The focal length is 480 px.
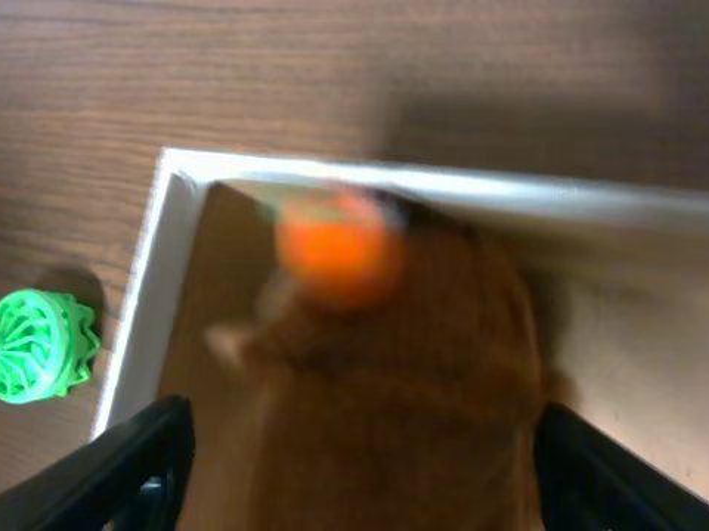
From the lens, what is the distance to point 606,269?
0.14m

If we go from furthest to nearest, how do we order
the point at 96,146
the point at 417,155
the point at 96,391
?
the point at 96,146 > the point at 96,391 > the point at 417,155

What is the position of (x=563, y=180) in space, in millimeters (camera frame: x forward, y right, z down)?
(173, 76, -31)

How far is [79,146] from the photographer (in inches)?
10.07

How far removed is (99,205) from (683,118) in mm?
258

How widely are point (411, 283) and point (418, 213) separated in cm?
1.4

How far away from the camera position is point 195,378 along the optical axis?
11.0cm

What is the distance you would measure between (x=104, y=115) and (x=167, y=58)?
0.05 m

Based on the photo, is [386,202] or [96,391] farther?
[96,391]

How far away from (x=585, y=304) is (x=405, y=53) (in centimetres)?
12.3

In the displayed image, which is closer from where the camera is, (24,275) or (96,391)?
(96,391)

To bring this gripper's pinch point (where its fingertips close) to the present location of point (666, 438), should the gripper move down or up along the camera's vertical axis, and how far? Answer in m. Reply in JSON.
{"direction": "down", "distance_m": 0.020}

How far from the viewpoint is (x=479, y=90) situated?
7.39 inches

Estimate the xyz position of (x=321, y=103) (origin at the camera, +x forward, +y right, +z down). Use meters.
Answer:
(0.210, -0.015, -0.071)

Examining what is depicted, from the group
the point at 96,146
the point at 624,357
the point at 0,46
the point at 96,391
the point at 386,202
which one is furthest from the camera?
the point at 0,46

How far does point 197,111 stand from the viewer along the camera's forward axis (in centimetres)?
23.3

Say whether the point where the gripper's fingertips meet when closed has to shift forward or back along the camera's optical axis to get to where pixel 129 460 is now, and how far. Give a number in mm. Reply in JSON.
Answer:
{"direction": "back", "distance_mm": 26}

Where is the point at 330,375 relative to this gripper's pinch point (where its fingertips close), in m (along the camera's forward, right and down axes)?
(0.008, -0.006, -0.011)

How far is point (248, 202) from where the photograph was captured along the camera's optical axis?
106mm

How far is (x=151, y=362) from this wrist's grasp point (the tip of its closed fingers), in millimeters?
49

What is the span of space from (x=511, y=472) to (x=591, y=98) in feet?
0.46

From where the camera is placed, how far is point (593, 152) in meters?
0.17

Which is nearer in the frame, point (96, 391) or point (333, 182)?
point (333, 182)

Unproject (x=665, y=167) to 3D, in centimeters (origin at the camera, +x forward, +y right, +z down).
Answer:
(16.2, 10.7, -3.4)

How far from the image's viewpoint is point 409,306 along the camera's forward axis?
97mm

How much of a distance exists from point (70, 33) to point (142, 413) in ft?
0.91

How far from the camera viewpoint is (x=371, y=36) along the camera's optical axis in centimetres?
20.7
